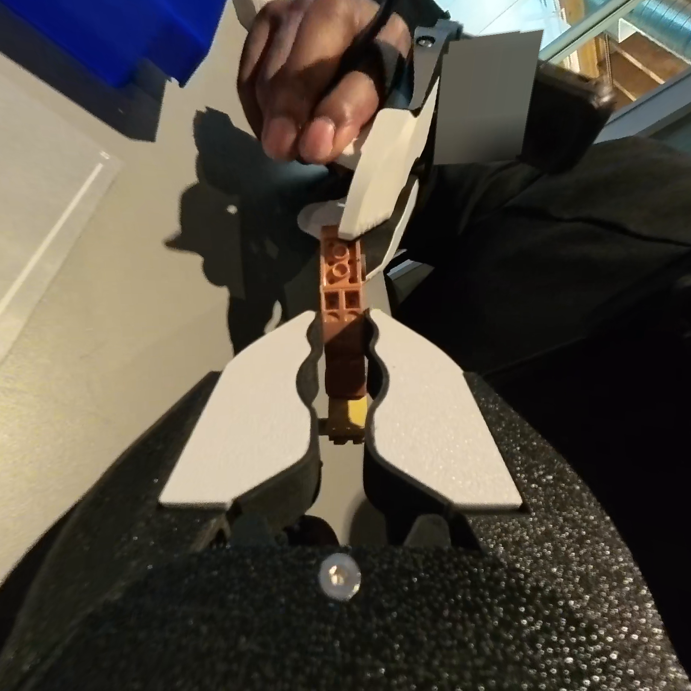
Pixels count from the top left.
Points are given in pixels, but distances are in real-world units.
1. Kindly provide the distance between point column 361, row 24 and point column 127, row 515.
approximately 21.4 cm
2. Give the depth of point column 107, row 490 relative to the camera.
approximately 6.4 cm
3. From where this photo was taken, how far away is point column 646, row 116?
approximately 176.1 cm
4. Tell me if point column 327, row 141 is farther away than point column 592, row 121.
no
5. Camera-to-point column 127, row 515 range?
approximately 6.0 cm
6. Distance of point column 49, row 45 from camera < 6 cm?
no
7. Estimate how far from the lens point column 361, row 24 is.
approximately 16.3 cm
8. Any idea how far point column 592, row 121 is from point column 107, row 490?
approximately 24.9 cm
